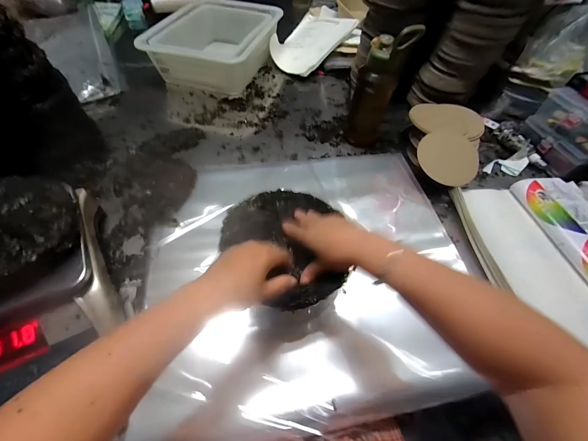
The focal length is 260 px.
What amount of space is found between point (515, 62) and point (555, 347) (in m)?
0.753

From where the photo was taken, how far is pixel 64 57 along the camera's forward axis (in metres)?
0.908

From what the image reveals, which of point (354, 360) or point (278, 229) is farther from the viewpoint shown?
point (354, 360)

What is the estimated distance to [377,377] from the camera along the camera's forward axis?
1.861 ft

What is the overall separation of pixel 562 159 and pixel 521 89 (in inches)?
8.14

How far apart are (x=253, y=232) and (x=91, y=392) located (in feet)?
0.860

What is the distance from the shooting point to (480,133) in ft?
2.004

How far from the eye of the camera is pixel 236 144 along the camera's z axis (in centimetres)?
69.2

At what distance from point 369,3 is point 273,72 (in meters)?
0.344

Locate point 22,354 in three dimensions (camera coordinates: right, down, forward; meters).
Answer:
(-0.388, 0.191, 0.375)

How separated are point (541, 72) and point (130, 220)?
995 millimetres

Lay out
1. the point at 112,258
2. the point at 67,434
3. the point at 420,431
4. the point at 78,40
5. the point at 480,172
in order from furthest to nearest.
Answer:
the point at 78,40
the point at 420,431
the point at 480,172
the point at 112,258
the point at 67,434

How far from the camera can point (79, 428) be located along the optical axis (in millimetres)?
181

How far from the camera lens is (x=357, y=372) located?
58.8cm

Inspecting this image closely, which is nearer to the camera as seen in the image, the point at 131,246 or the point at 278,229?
the point at 278,229

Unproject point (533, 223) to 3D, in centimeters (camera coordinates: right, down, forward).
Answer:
(51.5, 0.6, 56.3)

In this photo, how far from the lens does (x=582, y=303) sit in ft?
1.597

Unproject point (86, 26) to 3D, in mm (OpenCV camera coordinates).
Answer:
(-801, -746, 1009)

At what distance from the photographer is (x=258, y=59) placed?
860 mm

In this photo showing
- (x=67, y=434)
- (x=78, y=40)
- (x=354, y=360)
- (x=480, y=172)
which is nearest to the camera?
(x=67, y=434)

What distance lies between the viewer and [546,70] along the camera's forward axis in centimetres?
60.7

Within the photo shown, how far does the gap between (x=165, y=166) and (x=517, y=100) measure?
2.989 feet

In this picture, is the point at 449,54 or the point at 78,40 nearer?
the point at 449,54
